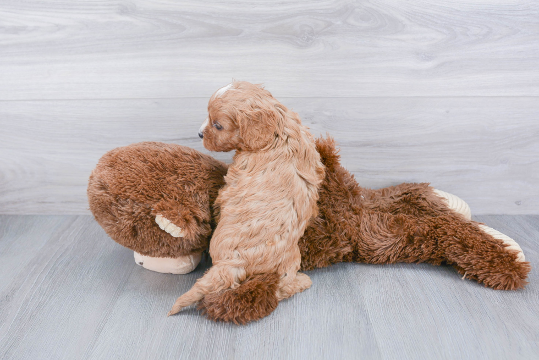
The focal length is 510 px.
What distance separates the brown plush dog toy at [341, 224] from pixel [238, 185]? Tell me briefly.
About 0.199 m apart.
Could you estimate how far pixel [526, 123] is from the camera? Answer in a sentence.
That's 0.891 m.
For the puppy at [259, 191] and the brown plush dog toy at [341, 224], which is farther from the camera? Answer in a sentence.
It would be the brown plush dog toy.
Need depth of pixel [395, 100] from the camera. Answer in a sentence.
The depth is 0.868 m.
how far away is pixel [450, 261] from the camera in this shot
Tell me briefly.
Around 0.768 m.
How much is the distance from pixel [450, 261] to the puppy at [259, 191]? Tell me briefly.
Around 0.324 m, point to point.
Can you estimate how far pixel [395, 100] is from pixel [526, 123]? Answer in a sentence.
It comes to 0.241 m.
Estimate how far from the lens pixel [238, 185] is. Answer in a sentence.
Its depth is about 0.677 m.
